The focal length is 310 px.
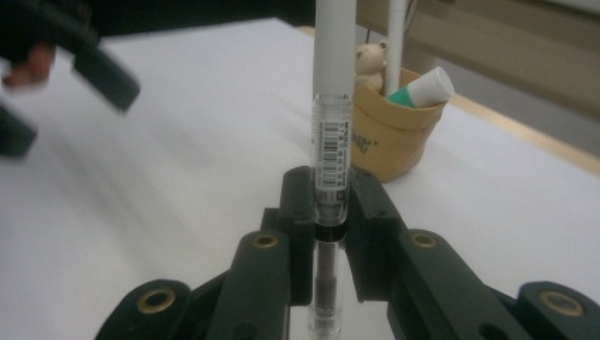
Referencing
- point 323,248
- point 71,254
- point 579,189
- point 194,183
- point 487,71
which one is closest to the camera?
point 323,248

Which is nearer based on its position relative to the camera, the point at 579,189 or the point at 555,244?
the point at 555,244

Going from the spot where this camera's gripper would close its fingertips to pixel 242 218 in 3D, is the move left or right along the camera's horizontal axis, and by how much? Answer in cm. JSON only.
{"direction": "left", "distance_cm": 5.1}

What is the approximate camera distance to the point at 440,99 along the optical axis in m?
0.236

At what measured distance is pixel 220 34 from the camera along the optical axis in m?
0.498

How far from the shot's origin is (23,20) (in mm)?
166

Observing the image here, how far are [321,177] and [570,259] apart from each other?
0.270 m

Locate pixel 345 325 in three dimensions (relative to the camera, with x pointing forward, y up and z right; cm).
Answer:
(17.9, -9.1, 2.7)

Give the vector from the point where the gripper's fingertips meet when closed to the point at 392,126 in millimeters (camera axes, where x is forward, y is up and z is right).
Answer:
(126, 40, 63)

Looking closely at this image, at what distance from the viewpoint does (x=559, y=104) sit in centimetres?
139.6

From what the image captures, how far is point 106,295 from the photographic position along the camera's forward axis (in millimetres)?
173

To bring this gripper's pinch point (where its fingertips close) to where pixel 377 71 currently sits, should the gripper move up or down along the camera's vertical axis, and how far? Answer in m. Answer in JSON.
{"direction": "up", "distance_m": 0.085}

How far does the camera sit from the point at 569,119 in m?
1.765

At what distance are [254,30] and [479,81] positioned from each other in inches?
76.39

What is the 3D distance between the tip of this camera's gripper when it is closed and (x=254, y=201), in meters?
0.137

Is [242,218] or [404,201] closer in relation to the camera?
[242,218]

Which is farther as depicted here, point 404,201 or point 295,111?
point 295,111

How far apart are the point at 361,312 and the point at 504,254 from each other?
0.132 m

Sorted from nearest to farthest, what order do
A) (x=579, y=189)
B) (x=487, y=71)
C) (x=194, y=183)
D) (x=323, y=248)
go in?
(x=323, y=248) → (x=194, y=183) → (x=579, y=189) → (x=487, y=71)

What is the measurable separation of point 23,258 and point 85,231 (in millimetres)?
33

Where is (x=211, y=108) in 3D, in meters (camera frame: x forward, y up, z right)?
(0.333, 0.067, -0.095)

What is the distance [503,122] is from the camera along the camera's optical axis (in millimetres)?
448

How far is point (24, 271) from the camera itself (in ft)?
0.580

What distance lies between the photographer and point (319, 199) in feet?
0.272

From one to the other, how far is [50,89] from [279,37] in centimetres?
34.0

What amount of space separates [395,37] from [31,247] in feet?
0.981

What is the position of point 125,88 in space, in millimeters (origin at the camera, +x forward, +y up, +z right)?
(193, 51, -110)
